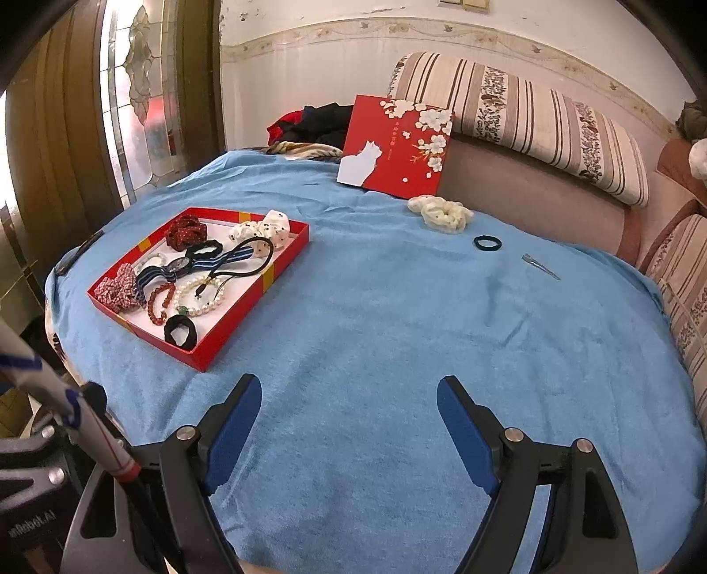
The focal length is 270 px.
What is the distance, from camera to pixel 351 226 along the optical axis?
0.441 m

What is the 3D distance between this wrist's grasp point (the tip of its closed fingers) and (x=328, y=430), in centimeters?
9.7

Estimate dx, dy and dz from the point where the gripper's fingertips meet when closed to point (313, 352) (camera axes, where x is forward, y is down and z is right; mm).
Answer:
(127, 9, -36)

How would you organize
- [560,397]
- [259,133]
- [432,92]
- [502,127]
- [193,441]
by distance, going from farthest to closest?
[259,133]
[432,92]
[502,127]
[560,397]
[193,441]

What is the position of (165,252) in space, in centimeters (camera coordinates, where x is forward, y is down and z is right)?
(36.4, -8.5, -29.8)

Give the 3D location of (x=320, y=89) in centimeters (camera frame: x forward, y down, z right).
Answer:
(80.9, -83.4, -11.1)

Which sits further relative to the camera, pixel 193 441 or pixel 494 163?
pixel 494 163

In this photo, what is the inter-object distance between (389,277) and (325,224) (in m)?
0.166

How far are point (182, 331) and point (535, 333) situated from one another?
0.419 m

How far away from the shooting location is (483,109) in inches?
17.60

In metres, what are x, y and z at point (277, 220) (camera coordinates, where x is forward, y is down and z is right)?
(0.369, -0.121, -0.103)

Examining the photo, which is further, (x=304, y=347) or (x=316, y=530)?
(x=304, y=347)

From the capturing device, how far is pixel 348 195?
1.798 ft

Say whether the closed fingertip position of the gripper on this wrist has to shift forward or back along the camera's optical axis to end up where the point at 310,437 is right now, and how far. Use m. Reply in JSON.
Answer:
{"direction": "forward", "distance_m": 0.065}

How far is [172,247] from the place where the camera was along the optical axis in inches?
14.74

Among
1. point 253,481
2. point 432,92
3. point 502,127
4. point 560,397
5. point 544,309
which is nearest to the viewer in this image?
point 253,481

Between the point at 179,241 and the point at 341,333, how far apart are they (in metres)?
0.295

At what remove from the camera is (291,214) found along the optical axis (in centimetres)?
46.6

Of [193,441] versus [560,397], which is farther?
[560,397]

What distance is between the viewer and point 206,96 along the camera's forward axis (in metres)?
0.823

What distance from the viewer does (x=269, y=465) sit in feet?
0.574

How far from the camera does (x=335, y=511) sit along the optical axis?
0.501ft

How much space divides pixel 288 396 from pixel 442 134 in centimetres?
56.8

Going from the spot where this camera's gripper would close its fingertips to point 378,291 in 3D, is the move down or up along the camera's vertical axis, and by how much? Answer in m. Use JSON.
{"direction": "up", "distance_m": 0.053}

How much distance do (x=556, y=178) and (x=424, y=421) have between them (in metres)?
0.648

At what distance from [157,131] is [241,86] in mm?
457

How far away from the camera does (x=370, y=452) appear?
0.618 ft
